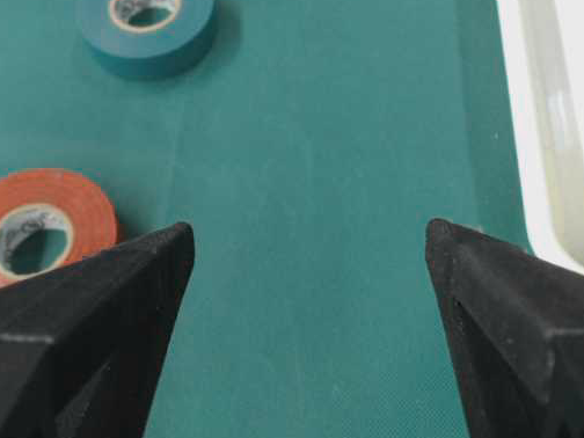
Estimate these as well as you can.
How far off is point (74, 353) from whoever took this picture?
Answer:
~0.097 m.
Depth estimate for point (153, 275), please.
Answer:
~0.136 m.
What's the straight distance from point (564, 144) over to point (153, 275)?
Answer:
~0.270 m.
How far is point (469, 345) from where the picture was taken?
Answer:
~0.134 m.
